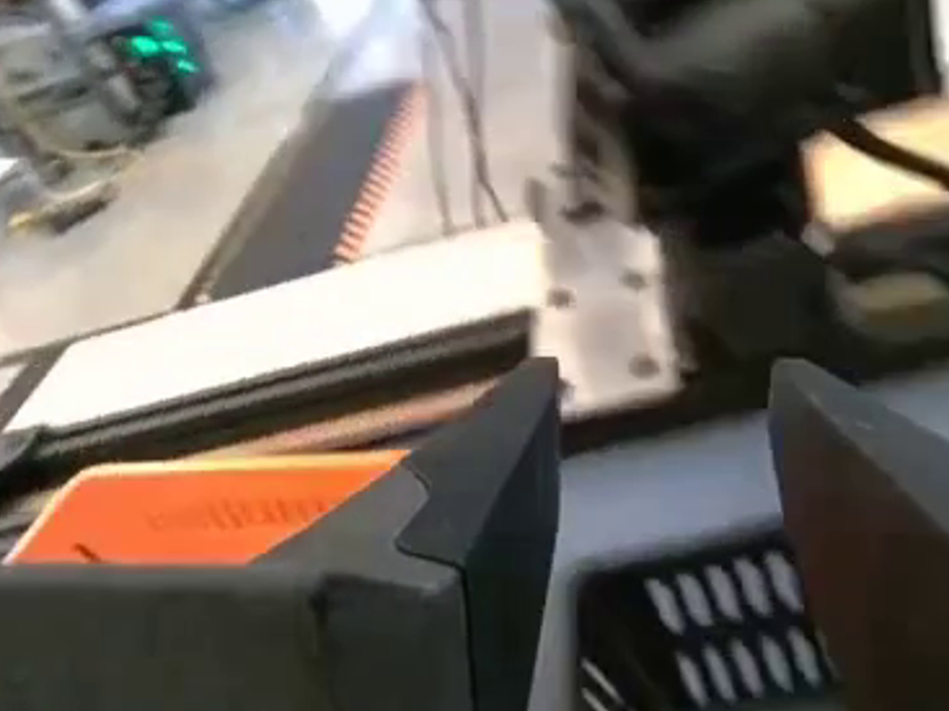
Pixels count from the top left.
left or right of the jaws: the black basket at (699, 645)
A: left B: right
B
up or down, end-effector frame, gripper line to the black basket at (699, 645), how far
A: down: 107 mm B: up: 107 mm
A
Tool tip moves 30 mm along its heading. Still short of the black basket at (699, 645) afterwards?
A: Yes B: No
A
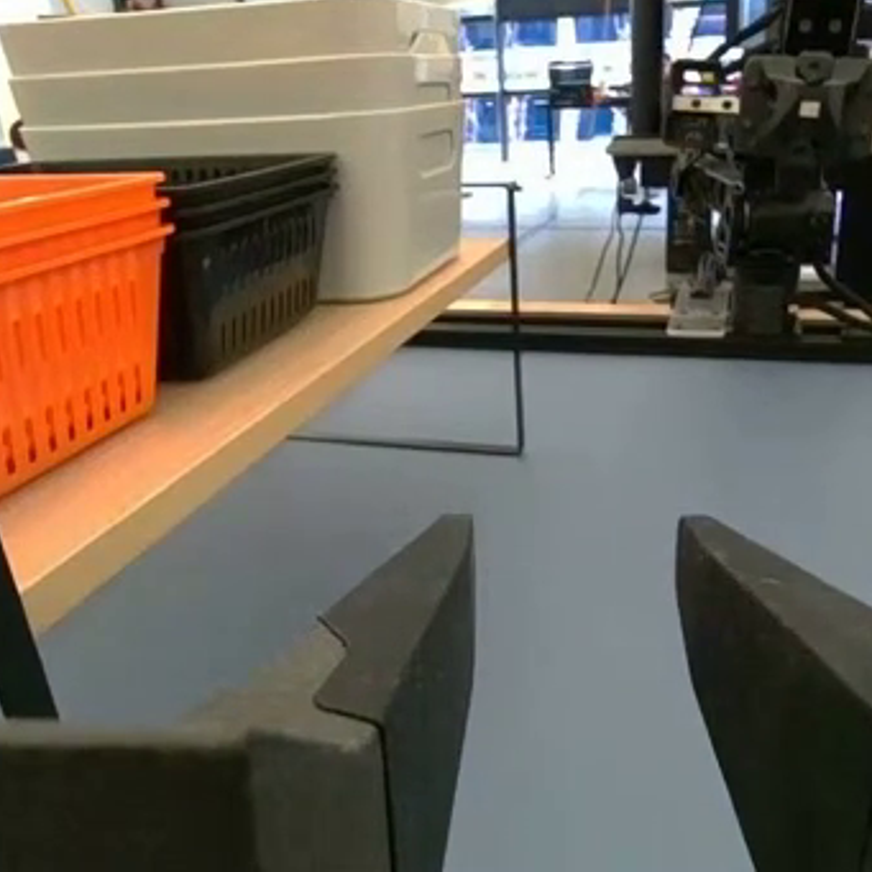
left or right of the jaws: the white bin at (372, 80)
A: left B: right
A
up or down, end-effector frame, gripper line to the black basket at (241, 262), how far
Up: 7 mm
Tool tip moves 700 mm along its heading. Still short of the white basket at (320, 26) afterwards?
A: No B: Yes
A
